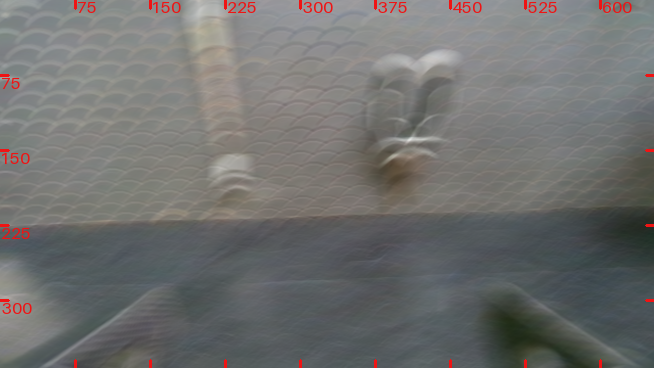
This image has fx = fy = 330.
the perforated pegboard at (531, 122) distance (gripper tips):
34.0 cm.
